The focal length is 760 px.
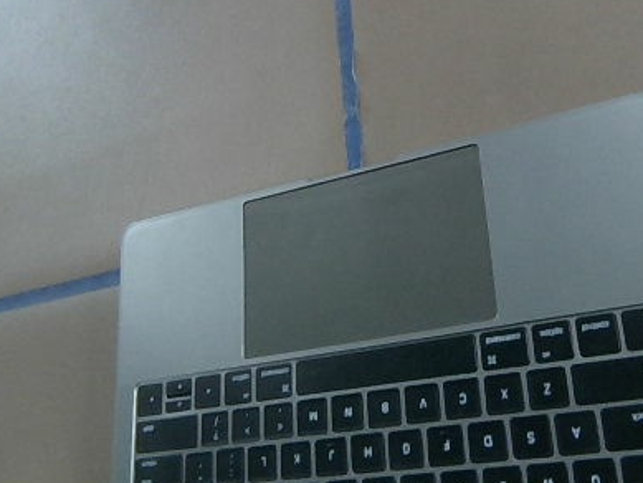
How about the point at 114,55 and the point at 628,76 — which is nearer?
the point at 628,76

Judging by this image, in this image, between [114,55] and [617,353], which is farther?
[114,55]

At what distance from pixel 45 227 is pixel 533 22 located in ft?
1.100

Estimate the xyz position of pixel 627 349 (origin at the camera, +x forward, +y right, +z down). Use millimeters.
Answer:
(303, 125, 45)

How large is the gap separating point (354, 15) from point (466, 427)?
9.29 inches

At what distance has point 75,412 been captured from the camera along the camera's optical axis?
18.17 inches

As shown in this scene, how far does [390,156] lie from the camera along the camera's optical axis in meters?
0.393

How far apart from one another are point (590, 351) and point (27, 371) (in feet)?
1.129

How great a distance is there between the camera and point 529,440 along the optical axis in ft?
1.029

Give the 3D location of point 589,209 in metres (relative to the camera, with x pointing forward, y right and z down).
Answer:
(0.326, 0.118, -0.014)

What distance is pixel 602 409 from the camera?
0.301m

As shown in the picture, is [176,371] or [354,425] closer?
[354,425]

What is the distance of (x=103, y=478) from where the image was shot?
438mm

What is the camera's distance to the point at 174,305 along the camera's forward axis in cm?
43.3

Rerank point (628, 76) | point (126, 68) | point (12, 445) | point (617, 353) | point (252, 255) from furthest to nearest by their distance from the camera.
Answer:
point (126, 68), point (12, 445), point (252, 255), point (628, 76), point (617, 353)

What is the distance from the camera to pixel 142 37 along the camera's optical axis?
51.6 centimetres

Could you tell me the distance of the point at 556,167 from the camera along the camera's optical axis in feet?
1.111

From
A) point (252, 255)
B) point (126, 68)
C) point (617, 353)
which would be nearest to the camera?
point (617, 353)

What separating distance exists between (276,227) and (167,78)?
0.147 metres

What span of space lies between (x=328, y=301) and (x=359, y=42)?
0.148 meters

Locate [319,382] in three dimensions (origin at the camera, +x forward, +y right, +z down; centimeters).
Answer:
(37.3, 0.0, 6.8)

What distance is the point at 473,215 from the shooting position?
35.4cm

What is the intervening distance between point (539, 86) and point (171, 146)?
23.0 centimetres
